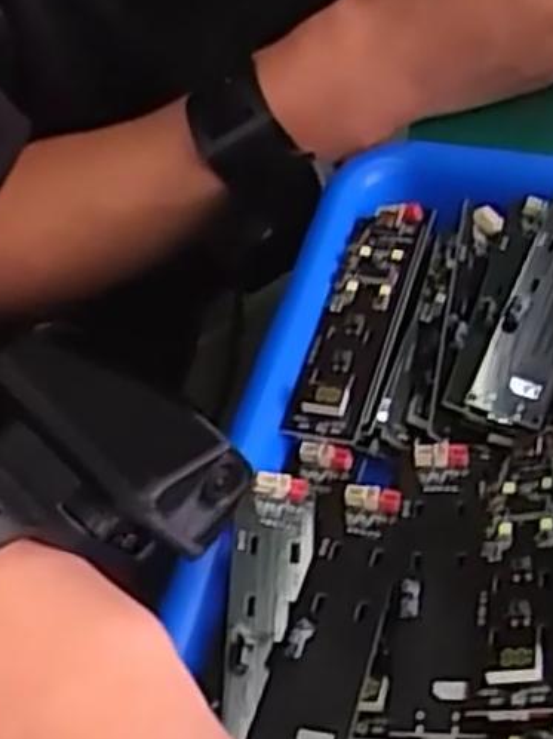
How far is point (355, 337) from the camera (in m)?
0.331
